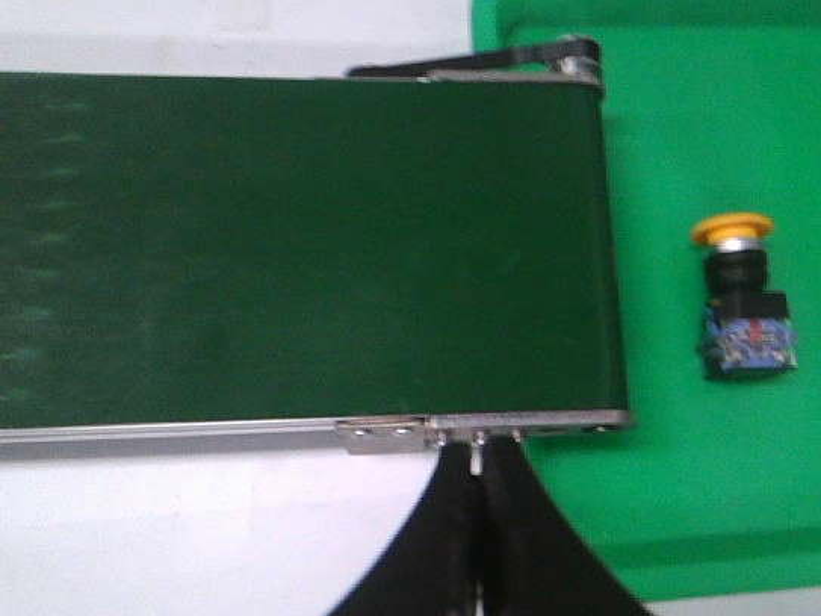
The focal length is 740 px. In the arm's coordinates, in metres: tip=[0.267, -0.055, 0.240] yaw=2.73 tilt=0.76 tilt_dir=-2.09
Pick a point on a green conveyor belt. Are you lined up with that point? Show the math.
Green conveyor belt: pixel (304, 253)
Where the gripper would land if lowered straight down: (446, 573)
Offset right in the image: about -0.059 m
Offset up in the image: about 0.114 m
Image right, in the arm's axes = (cos(yaw), sin(yaw)) = (cos(2.73), sin(2.73)) = (-0.916, 0.400)
Image up, in the arm's axes = (-sin(yaw), cos(yaw)) = (-0.400, -0.916)
Move = offset right * image right + offset up * image up = -0.059 * (-0.916, 0.400) + 0.114 * (-0.400, -0.916) = (0.008, -0.128) m
Target = tip + move = (0.267, -0.055) + (0.008, -0.128) = (0.275, -0.183) m
Distance to move = sqrt(0.008^2 + (-0.128)^2) = 0.128 m
Lined up (within 0.02 m)? 0.128 >= 0.02, so no
